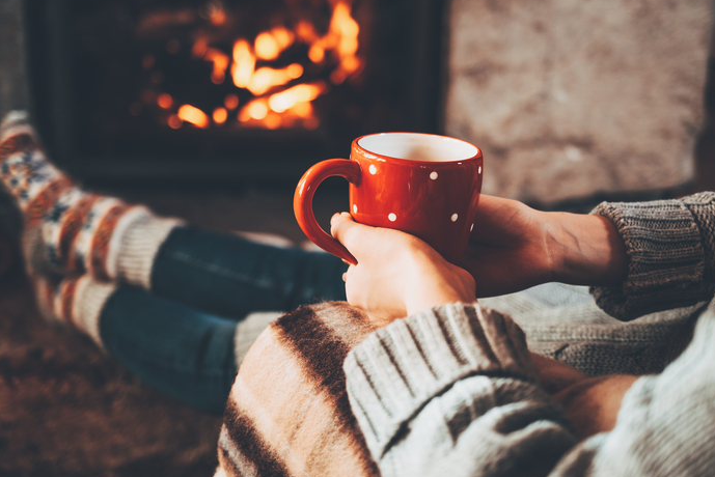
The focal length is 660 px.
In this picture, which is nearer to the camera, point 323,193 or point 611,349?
point 611,349

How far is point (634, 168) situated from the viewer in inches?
61.2

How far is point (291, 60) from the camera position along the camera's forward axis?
162 centimetres

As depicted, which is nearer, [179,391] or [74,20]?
[179,391]

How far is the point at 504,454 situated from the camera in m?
0.38

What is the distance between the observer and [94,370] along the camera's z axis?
3.56ft

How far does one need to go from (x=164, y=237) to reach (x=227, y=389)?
26cm

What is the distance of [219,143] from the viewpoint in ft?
5.39

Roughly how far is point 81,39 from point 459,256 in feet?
4.22

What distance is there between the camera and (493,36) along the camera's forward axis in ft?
4.81

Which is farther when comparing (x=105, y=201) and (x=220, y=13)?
(x=220, y=13)

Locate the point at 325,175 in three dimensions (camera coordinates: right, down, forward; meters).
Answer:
(-0.03, -0.05, 0.54)

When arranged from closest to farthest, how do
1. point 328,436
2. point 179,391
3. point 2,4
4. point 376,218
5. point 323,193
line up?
point 328,436
point 376,218
point 179,391
point 2,4
point 323,193

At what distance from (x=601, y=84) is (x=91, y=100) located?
1.21 metres

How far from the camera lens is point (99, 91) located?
160 cm

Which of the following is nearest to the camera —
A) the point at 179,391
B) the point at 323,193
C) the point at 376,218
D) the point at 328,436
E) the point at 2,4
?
the point at 328,436

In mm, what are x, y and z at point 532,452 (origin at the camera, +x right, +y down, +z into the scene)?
(101, 123, 392)

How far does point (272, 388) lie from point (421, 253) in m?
0.16

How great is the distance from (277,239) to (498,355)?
0.77 m

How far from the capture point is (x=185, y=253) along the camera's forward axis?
1.00 metres

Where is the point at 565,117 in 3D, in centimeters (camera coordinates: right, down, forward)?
(48, -28, 151)

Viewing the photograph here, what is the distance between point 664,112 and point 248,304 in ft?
3.54

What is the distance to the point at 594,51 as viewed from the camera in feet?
4.79
